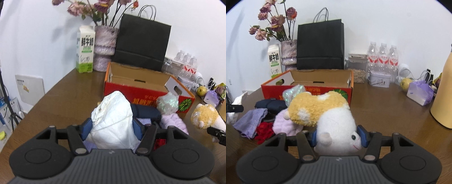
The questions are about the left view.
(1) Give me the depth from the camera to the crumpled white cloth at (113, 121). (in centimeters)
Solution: ~13.6 cm
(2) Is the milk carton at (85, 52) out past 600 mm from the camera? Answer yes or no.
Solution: no
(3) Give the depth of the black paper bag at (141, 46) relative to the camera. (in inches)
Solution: ~18.5 in
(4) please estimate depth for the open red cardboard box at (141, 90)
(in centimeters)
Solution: ~28.2 cm
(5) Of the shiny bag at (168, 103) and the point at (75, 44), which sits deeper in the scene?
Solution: the point at (75, 44)
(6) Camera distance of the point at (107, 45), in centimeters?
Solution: ~46.5 cm
